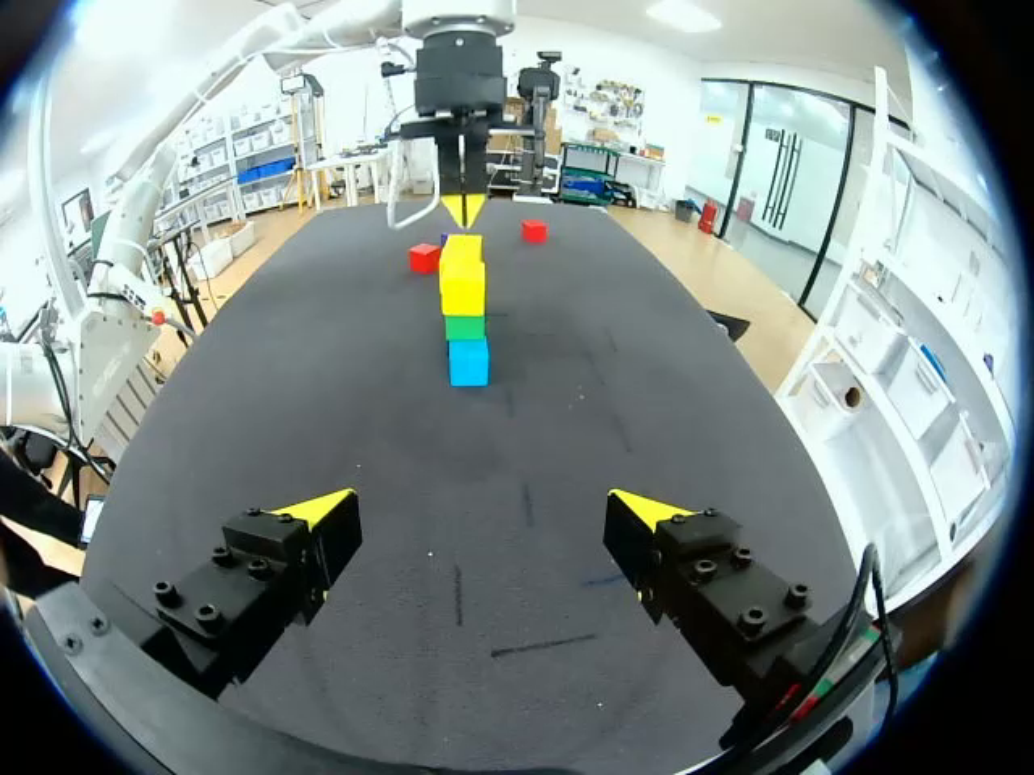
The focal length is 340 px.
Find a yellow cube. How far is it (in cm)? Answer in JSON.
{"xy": [461, 278], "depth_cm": 22.9}
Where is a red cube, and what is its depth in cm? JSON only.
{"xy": [425, 257], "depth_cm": 41.0}
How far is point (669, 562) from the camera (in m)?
0.064
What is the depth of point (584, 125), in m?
3.413
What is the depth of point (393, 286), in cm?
39.3
